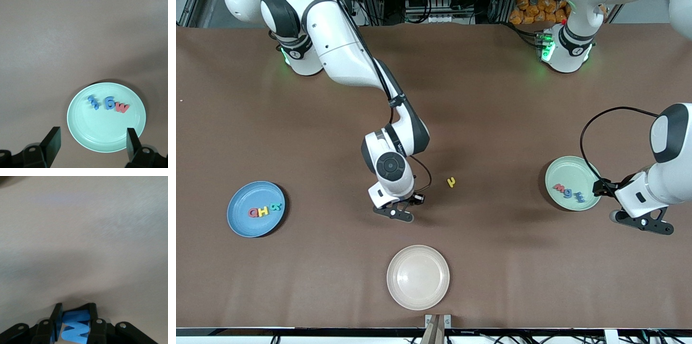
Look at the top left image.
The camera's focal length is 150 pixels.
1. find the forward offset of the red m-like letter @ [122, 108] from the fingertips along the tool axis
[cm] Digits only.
23
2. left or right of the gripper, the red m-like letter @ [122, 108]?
right
